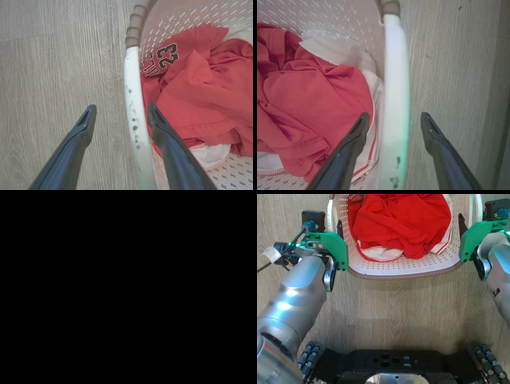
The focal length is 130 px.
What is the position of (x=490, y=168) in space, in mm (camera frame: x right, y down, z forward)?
(180, 125, 202)

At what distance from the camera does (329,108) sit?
0.177 meters

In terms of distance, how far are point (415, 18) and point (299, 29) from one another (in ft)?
0.601

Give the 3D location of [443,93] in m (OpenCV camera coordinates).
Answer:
(0.103, -0.003, 0.218)

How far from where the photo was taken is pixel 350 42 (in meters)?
0.183

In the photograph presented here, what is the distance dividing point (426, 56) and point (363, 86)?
4.99 inches

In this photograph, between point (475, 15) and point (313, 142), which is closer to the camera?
point (313, 142)

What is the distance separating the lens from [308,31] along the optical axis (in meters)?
0.184

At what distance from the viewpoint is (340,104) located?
6.95 inches

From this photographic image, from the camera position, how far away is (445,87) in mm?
217

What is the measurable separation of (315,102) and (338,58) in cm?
6.7

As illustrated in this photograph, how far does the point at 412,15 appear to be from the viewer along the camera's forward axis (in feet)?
0.751

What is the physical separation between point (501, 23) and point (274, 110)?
36.9 centimetres

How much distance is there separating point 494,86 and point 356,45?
23.6cm

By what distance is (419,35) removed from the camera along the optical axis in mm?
226

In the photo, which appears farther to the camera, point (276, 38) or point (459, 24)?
point (459, 24)

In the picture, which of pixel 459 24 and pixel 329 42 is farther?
pixel 459 24

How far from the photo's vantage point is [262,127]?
159 mm

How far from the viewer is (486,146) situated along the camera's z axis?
0.203 m

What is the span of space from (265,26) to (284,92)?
0.095 meters

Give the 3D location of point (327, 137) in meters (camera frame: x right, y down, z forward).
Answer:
(-0.073, 0.056, 0.176)
